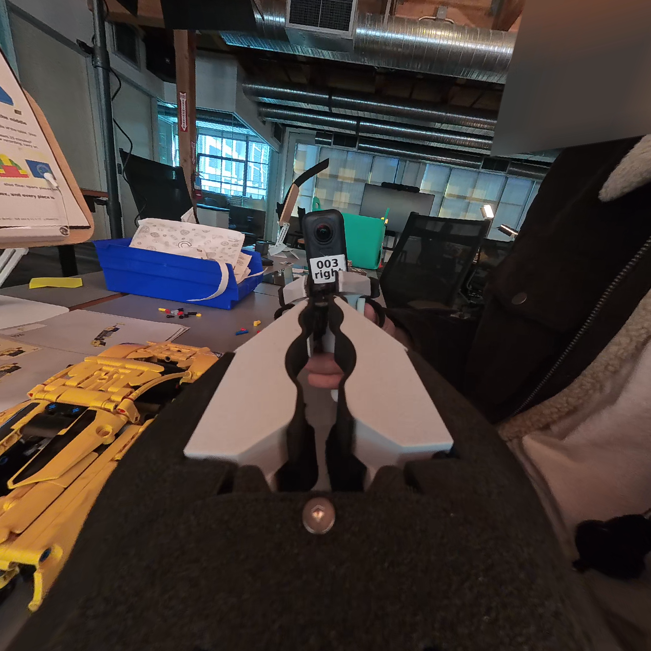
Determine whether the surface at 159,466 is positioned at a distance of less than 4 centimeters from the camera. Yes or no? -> no
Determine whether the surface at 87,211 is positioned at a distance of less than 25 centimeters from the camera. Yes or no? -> no
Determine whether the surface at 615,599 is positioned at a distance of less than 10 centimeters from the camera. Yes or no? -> no
